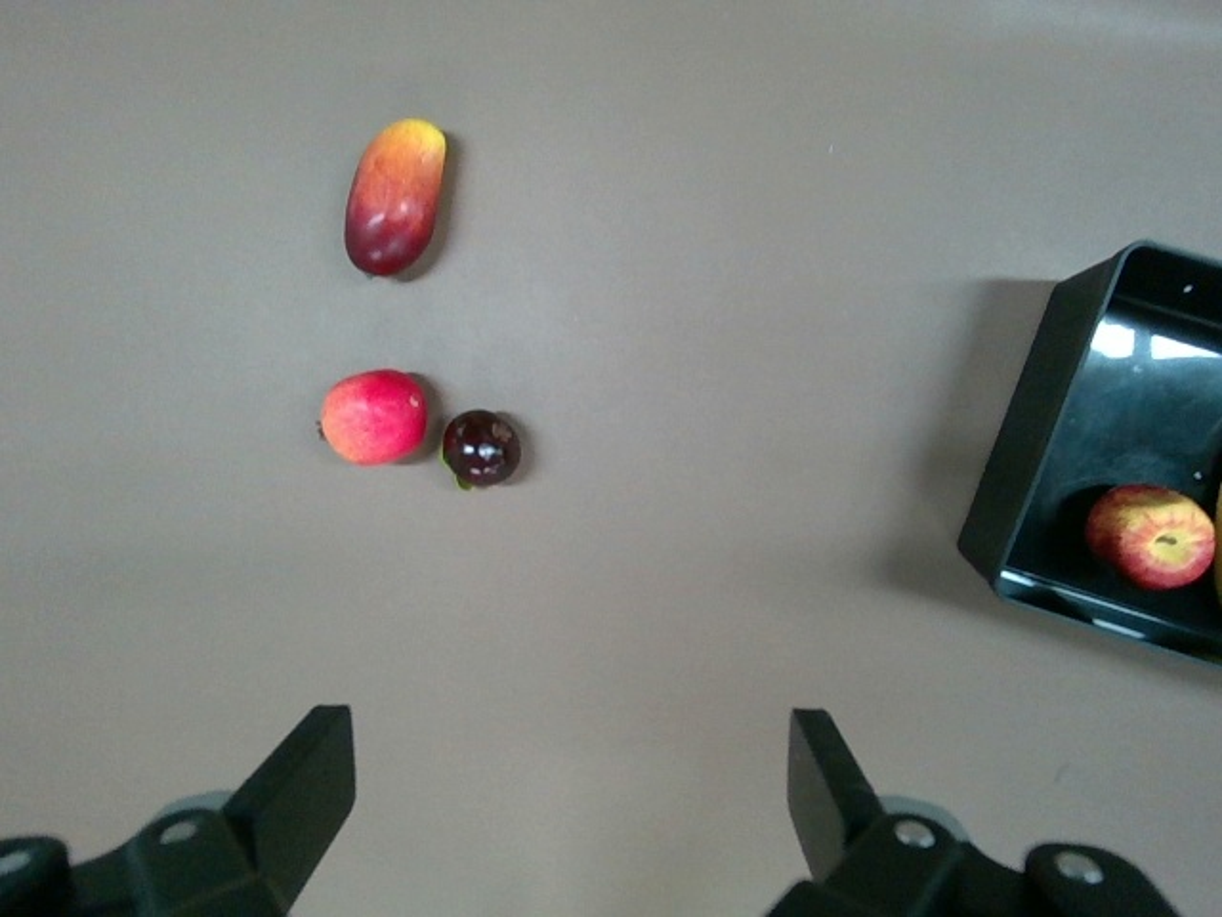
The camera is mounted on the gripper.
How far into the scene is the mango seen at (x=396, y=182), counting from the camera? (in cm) About 54.5 cm.
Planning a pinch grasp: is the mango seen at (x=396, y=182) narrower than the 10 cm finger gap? Yes.
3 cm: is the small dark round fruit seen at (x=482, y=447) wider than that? Yes.
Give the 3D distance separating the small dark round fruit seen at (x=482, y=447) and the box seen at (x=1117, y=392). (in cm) About 48.3 cm.
